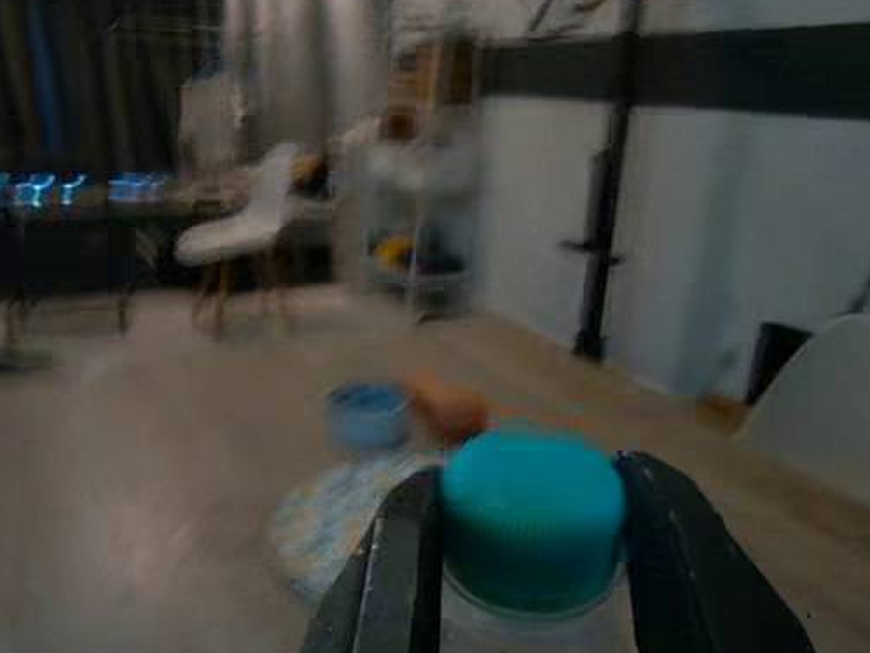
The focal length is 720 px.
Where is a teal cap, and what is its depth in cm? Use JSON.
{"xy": [531, 510], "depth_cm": 9.5}
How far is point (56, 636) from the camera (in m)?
0.399
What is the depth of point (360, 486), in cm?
57.0
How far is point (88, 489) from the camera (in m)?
0.543
